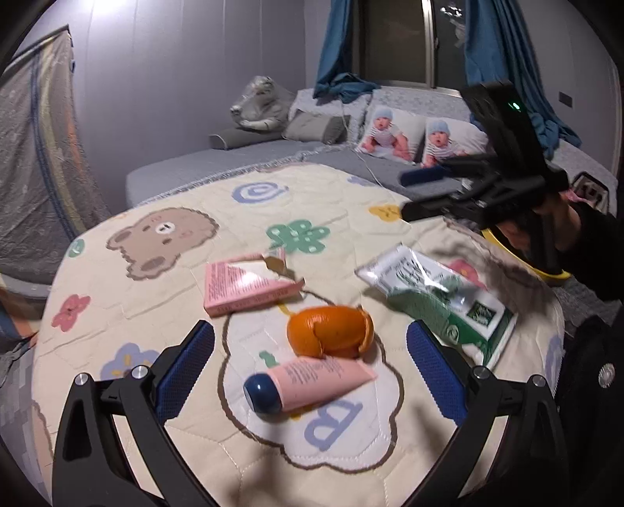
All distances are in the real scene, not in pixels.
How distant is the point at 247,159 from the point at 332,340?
1.331 m

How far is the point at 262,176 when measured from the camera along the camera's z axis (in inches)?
21.93

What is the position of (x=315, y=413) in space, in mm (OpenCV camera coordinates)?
(3, 117, 146)

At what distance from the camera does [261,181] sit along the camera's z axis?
20.92 inches

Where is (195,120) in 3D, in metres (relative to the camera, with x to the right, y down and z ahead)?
(-0.953, -1.094, 1.579)

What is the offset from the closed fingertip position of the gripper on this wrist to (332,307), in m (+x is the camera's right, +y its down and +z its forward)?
(0.017, 0.009, 0.062)

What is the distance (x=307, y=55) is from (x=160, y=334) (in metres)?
2.826

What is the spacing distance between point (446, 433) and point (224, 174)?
3.894 feet

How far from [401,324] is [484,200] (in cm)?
13.7

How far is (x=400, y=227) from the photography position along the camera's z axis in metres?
0.352

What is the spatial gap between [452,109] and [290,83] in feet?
5.431

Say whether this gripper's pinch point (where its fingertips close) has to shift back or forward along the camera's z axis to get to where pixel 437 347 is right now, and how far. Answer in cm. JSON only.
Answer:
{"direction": "back", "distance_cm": 4.6}

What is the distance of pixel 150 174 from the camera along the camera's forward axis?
3.952 feet

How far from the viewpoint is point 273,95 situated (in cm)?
173.0

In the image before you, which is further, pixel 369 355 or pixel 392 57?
pixel 392 57

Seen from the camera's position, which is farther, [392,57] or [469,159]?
[392,57]

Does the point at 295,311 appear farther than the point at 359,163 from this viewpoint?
No

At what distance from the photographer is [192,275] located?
0.901ft

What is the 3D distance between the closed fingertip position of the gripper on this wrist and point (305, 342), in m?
0.053

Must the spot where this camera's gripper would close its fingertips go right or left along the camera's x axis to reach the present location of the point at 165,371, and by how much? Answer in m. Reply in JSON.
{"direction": "left", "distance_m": 0.053}

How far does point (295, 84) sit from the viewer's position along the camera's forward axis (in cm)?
206.3

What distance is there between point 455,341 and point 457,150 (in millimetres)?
1269

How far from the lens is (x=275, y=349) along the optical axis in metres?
0.196

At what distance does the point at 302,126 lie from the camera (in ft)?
5.738

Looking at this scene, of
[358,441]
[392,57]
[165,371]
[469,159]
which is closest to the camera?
[165,371]

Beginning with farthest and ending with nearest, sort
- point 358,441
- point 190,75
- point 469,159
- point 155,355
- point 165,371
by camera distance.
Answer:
point 190,75 > point 469,159 > point 155,355 > point 358,441 > point 165,371

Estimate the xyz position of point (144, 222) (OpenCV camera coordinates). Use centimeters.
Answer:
(-33.6, -6.3, 39.3)
